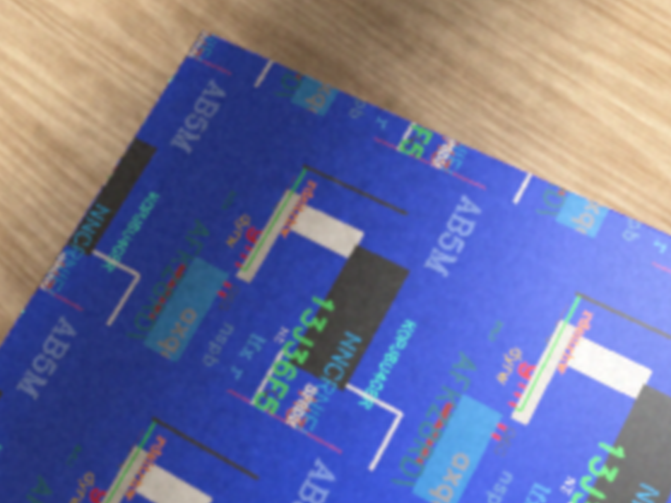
* **front-most of the point at (227, 311), the point at (54, 126):** The point at (227, 311)
* **range to the box at (347, 456):** 0.198 m
* **the point at (547, 475) camera range:** 0.194 m
* **the point at (429, 405) z distance from camera:** 0.201 m
* **camera depth of the point at (104, 453):** 0.202 m
* **the point at (446, 444) observed depth:** 0.198 m
* **the point at (664, 419) depth value:** 0.197 m
* **3D distance between the box at (347, 456) and the point at (54, 126):** 0.133 m
